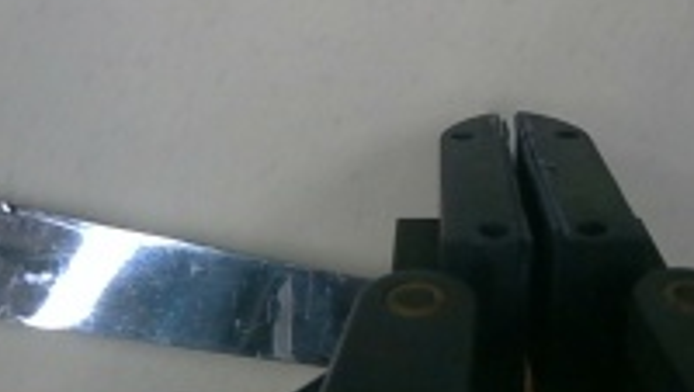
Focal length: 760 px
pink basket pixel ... not in view
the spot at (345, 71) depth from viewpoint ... 0.104 metres
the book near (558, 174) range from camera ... not in frame
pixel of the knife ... (39, 268)
